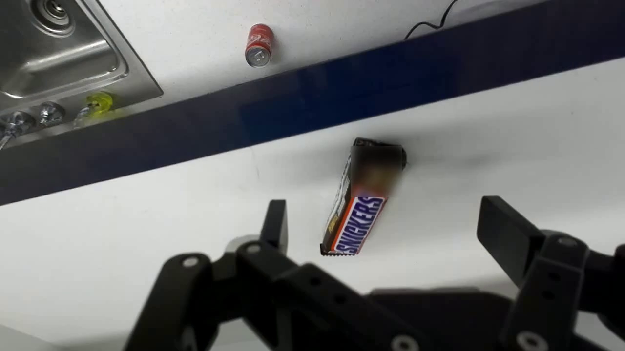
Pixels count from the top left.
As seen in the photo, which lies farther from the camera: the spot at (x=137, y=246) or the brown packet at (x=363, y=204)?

spot at (x=137, y=246)

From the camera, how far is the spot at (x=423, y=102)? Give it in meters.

0.200

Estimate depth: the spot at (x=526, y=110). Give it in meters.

0.204

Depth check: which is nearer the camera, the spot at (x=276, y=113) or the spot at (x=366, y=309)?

spot at (x=366, y=309)

